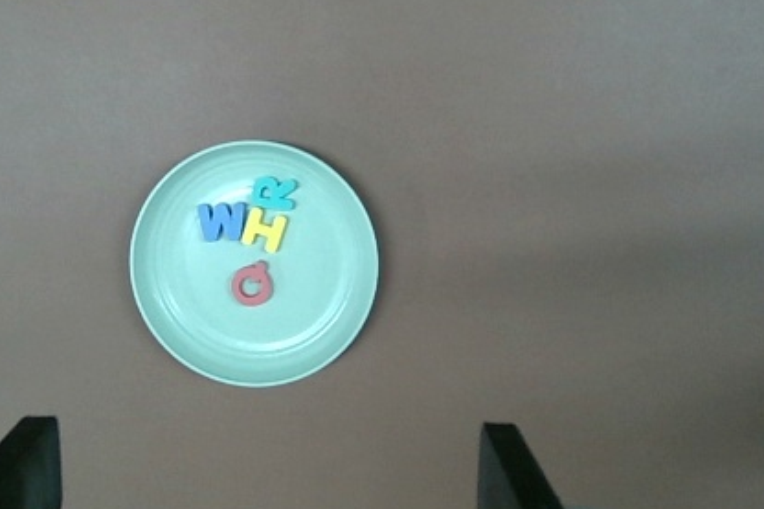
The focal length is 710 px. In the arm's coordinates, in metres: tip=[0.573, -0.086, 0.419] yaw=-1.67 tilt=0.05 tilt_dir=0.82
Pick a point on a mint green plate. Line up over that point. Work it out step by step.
Mint green plate: at (324, 265)
Going straight down, the gripper lands at: (327, 235)
Error right in the image ≈ -0.003 m
Error up in the image ≈ -0.025 m
Image right, in the arm's axes = (cos(yaw), sin(yaw)) = (cos(-1.67), sin(-1.67)) = (-0.099, -0.995)
Image up, in the arm's axes = (-sin(yaw), cos(yaw)) = (0.995, -0.099)
Move = error right × image right + error up × image up = -0.003 × (-0.099, -0.995) + (-0.025) × (0.995, -0.099) = (-0.025, 0.005) m
New position = tip + move = (0.573, -0.086) + (-0.025, 0.005) = (0.548, -0.081) m
Distance to move = √((-0.025)² + 0.005²) = 0.025 m
Lined up to begin with (within 0.02 m)? 0.025 ≥ 0.02, so no
